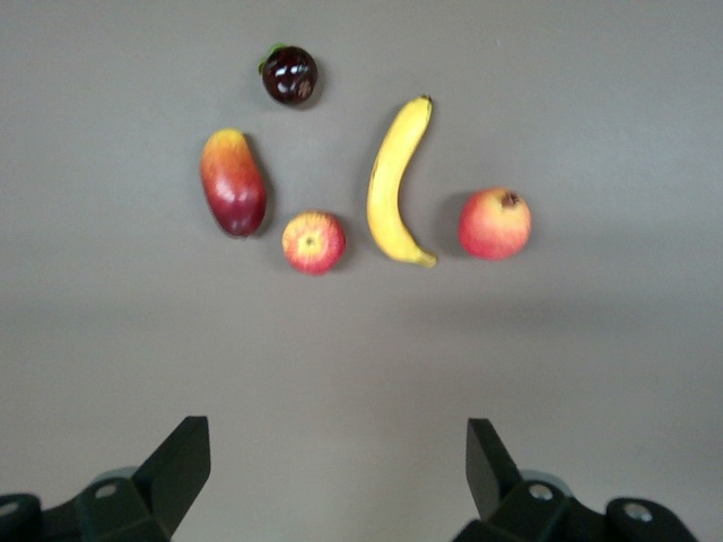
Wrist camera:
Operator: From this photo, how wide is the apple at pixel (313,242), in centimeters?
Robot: 6.9 cm.
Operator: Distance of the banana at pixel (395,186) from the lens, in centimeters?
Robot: 49.1 cm.
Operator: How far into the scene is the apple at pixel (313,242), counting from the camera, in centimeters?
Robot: 47.8 cm.
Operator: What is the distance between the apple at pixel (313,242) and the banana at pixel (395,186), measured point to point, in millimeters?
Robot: 111 mm.
